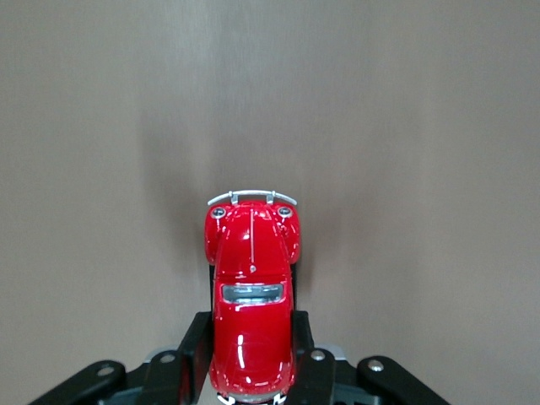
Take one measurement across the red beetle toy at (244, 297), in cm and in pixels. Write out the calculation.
Real size ≈ 3.5 cm
Edges: (213, 297), (294, 297)
Size in the image = 294 - 213 = 81 px
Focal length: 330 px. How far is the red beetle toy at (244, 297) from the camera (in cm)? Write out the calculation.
Depth = focal length · real size / size in the image = 330 · 3.5 / 81 = 14.3 cm
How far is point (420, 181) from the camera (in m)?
0.169
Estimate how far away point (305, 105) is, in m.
0.161
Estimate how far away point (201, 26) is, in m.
0.154
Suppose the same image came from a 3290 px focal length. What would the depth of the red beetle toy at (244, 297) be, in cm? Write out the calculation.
Depth = focal length · real size / size in the image = 3290 · 3.5 / 81 = 142.2 cm
